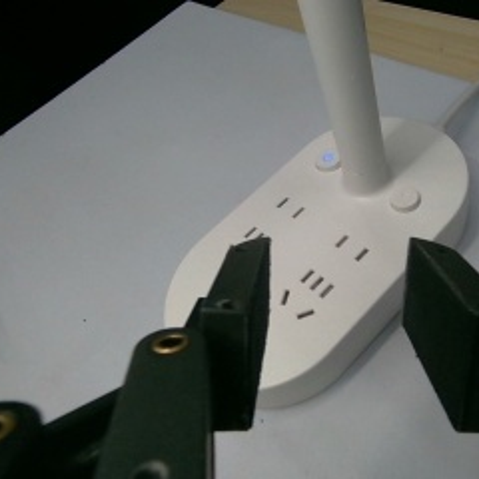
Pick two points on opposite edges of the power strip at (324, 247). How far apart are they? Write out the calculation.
Real size ≈ 9.9 cm
Opposite edges: (261, 188), (396, 313)
Size in the image = √((396 − 261)² + (313 − 188)²) = 184 px
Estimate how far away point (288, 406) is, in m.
0.20
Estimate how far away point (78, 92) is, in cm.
43.9
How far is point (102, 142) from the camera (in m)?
0.37
